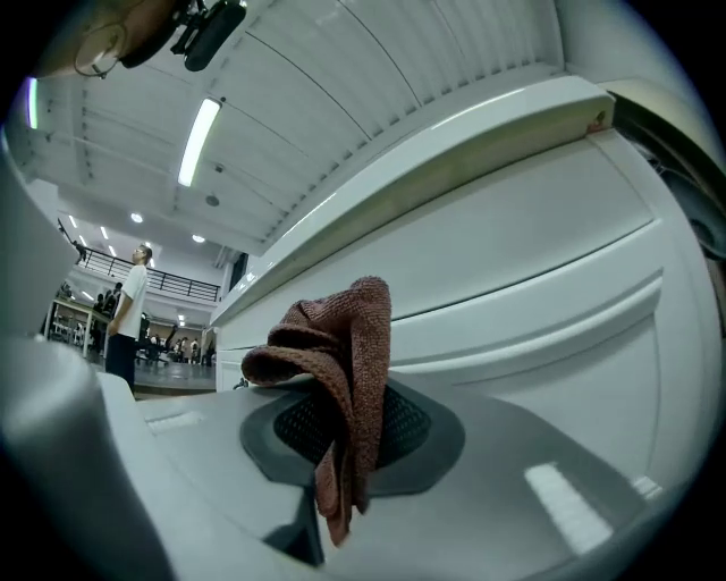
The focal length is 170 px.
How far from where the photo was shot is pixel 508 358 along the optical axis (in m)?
0.078

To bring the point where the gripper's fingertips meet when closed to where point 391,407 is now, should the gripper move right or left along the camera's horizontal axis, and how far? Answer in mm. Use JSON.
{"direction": "right", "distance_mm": 21}

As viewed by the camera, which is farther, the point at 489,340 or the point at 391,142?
the point at 391,142

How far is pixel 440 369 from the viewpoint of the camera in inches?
3.95

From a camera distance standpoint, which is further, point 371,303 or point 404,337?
point 404,337

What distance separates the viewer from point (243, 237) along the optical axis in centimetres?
308.1

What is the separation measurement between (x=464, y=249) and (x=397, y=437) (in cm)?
12.8

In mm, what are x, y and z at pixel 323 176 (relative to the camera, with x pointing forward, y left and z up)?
(2221, 566, 1581)

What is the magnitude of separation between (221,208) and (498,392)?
3.639 m

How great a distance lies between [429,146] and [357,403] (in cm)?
18.3

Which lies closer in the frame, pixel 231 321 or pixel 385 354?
pixel 385 354

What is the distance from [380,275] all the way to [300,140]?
2.447 metres

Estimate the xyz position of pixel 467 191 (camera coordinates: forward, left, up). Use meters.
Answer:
(0.122, -0.090, 0.080)

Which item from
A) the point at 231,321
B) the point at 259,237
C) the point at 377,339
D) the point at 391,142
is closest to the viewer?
the point at 377,339

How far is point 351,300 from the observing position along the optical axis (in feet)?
0.264

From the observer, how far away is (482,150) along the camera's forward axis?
9.5 cm

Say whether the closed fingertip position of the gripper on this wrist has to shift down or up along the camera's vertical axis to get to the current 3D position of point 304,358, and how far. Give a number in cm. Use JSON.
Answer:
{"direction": "up", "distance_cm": 2.0}

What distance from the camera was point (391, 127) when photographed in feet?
5.297

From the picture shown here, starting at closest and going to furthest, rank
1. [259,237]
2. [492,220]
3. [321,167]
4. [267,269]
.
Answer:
[492,220], [267,269], [321,167], [259,237]

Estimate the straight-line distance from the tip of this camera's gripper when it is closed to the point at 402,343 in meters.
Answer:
0.040

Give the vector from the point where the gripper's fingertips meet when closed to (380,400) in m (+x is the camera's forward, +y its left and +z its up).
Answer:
(-0.031, -0.016, -0.004)

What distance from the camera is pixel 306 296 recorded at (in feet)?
0.725

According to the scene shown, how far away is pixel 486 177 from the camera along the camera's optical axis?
11.4 centimetres

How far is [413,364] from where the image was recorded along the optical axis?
112 millimetres

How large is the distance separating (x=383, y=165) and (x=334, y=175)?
2.505 m

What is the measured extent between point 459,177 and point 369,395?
0.170 metres

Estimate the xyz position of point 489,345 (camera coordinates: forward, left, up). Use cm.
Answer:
(8.6, -7.6, -3.6)
